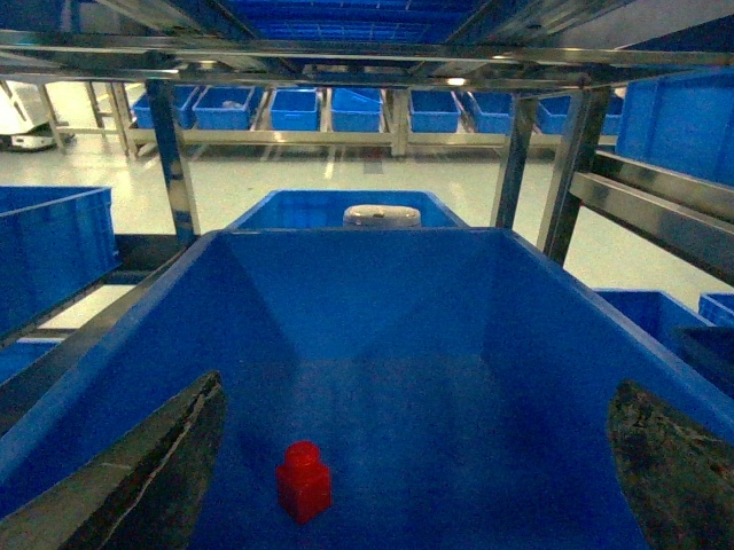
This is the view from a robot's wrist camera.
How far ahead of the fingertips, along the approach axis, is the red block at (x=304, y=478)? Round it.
I'd say 15 centimeters.

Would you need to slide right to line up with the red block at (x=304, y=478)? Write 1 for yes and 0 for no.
0

